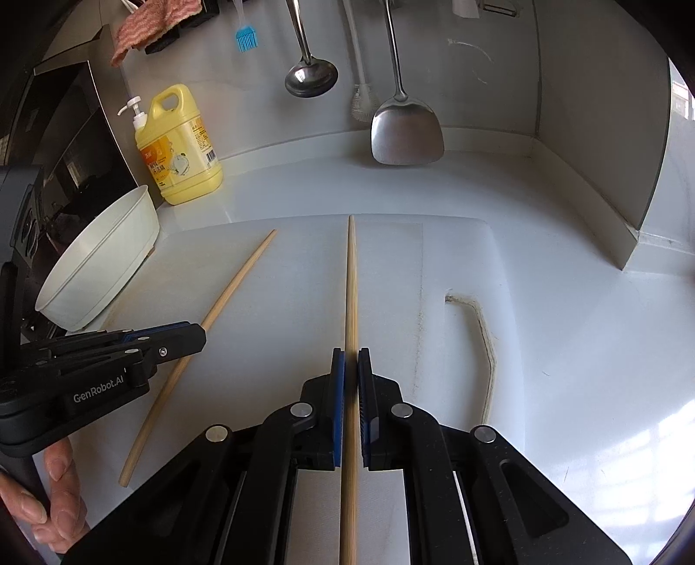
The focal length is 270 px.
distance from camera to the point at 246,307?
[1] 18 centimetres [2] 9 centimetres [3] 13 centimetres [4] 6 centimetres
1
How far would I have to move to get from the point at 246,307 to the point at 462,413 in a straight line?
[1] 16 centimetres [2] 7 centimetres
1
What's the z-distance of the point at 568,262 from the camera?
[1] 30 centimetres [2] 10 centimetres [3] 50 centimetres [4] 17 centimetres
4
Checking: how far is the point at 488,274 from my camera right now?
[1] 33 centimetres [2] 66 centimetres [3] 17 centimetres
3
